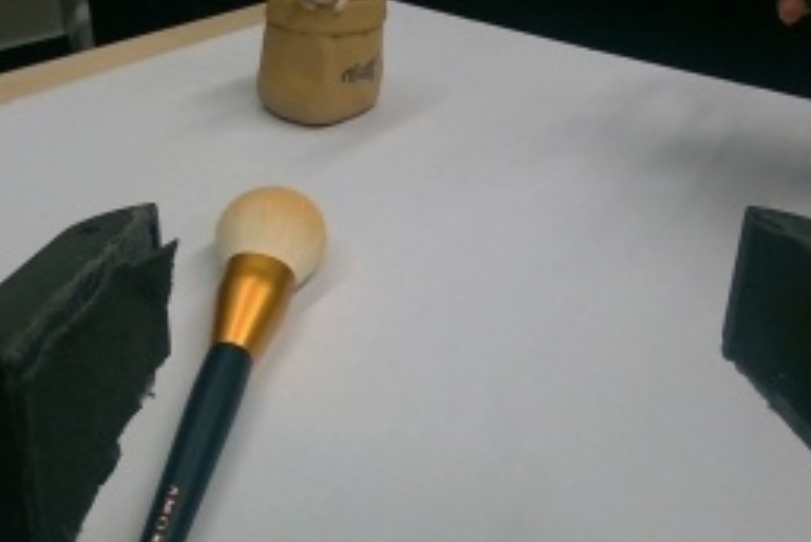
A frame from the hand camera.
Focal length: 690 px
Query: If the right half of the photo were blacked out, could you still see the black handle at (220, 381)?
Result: yes
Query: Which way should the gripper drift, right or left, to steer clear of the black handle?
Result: right
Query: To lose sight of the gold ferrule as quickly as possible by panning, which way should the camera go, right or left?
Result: right
